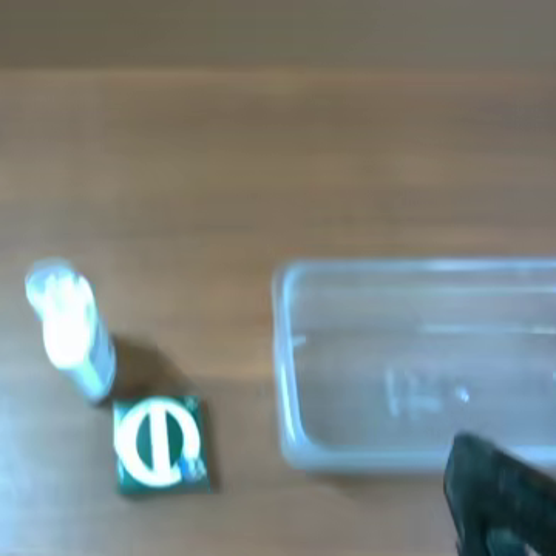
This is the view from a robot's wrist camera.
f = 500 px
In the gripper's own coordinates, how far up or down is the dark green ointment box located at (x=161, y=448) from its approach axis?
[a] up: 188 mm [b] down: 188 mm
[b]
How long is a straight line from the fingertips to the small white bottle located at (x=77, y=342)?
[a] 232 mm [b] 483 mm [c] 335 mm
[a]
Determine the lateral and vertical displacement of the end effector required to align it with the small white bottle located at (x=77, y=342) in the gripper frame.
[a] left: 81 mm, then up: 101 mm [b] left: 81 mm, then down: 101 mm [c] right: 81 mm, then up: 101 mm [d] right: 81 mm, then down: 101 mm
[b]
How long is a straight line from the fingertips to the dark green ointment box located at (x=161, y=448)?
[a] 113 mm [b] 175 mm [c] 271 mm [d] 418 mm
[c]
